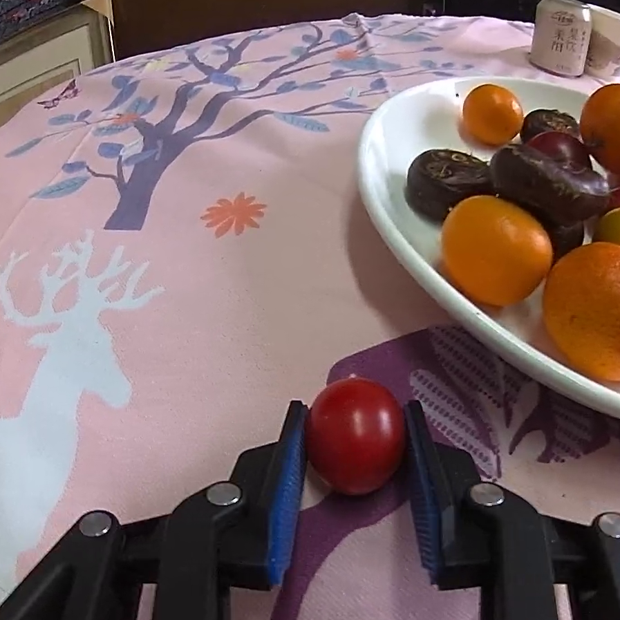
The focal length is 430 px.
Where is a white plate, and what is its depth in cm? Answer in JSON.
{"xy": [407, 124], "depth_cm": 21.0}
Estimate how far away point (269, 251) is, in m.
0.184
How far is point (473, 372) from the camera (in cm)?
14.4
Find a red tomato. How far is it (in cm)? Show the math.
Pixel: (353, 424)
Edge pixels: (305, 436), (404, 436)
Apparent size = 404 − 305 = 99 px
Actual size ≈ 2.6 cm
Distance from the camera = focal length × actual size / apparent size = 430 × 2.6 / 99 = 11.3 cm
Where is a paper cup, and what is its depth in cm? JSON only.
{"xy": [614, 34], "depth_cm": 33.2}
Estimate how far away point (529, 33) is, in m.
0.495
